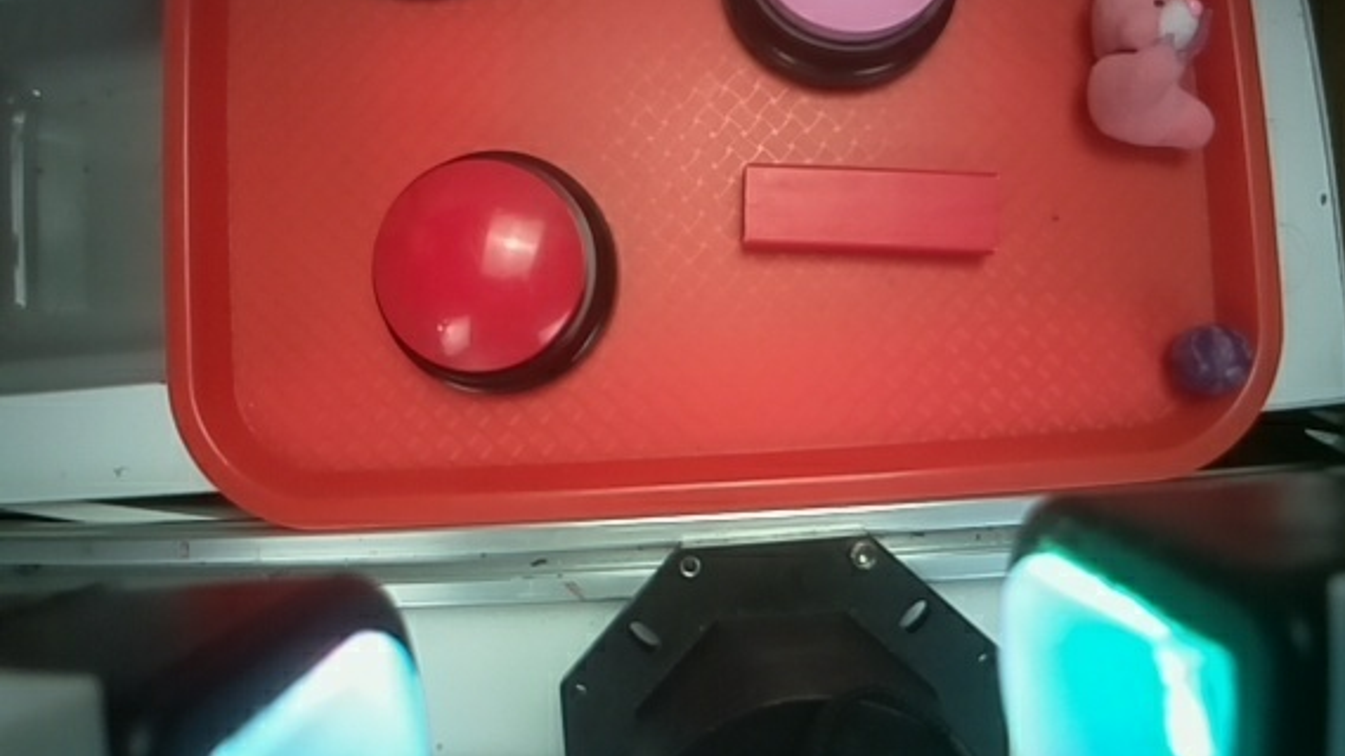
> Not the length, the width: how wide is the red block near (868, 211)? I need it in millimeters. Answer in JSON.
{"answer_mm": 31}
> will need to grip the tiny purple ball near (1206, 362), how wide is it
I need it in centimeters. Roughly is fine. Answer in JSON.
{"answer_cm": 3}
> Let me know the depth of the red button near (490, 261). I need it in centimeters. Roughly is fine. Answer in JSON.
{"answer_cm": 25}
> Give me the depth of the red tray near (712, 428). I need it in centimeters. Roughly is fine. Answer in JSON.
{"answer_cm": 29}
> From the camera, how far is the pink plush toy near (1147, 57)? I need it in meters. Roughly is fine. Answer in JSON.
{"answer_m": 0.26}
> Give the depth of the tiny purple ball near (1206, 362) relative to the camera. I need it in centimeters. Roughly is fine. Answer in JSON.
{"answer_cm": 28}
